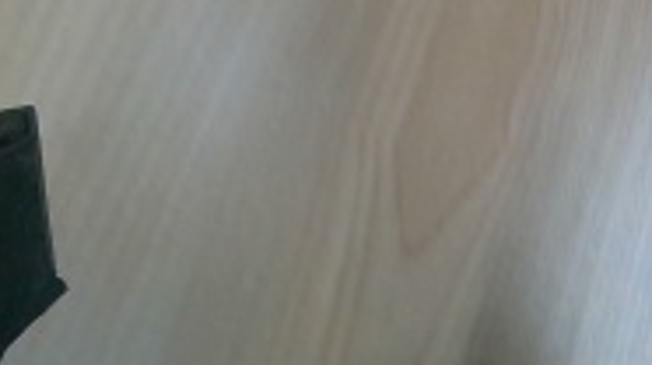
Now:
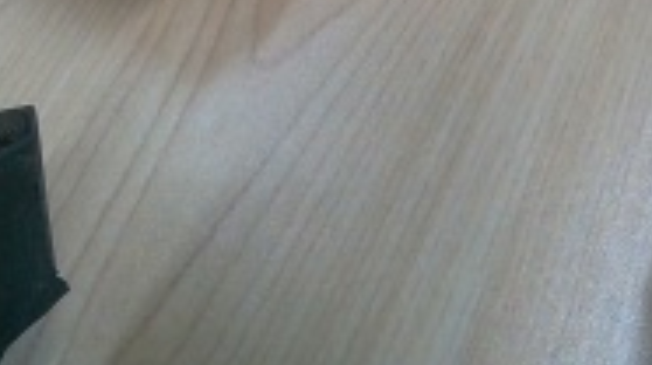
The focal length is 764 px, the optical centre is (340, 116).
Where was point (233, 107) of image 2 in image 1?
[396, 280]
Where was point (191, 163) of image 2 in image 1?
[374, 334]
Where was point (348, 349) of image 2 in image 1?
out of view
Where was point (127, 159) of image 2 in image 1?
[322, 335]
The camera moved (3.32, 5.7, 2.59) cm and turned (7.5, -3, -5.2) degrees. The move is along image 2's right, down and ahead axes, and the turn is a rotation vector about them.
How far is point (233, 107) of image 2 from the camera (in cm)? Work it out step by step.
In image 1: (396, 280)
Lens distortion: small
Without the rotation = (396, 280) rotated by (-7.5, 3, 5.2) degrees = (419, 396)
Parallax in y = 396 - 107 = 289 px
Pixels from centre = 396 - 116 = 280 px
Depth = (focal length * move down - pixels from centre * move ahead) / parallax = (764 * 5.7 - 280 * 2.59) / 289 = (4354.8 - 725.2) / 289 = 3629.6 / 289 = 12.6 cm
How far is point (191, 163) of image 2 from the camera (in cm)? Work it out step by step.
In image 1: (374, 334)
Lens distortion: small
Without the rotation = (374, 334) rotated by (-7.5, 3, 5.2) degrees = (391, 452)
Parallax in y = 452 - 163 = 289 px
Pixels from centre = 452 - 116 = 336 px
Depth = (focal length * move down - pixels from centre * move ahead) / parallax = (764 * 5.7 - 336 * 2.59) / 289 = (4354.8 - 870.24) / 289 = 3484.56 / 289 = 12.1 cm
